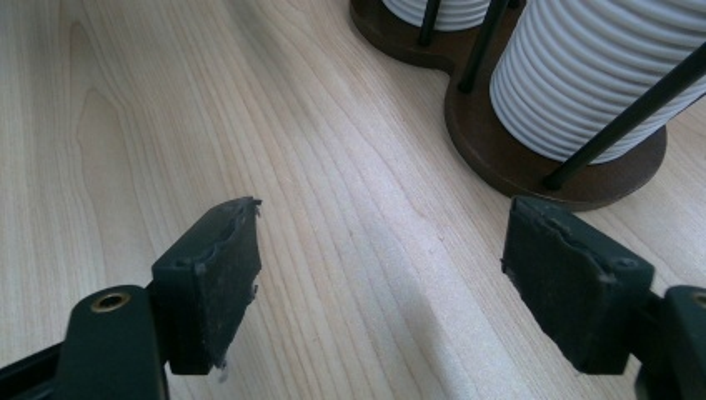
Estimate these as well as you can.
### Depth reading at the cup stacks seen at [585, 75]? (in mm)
Approximately 130 mm.

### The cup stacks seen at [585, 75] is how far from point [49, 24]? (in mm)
Straight line: 294 mm.

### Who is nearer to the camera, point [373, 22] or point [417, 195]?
Point [417, 195], I think.

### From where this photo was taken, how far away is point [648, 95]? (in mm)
Roughly 106 mm.

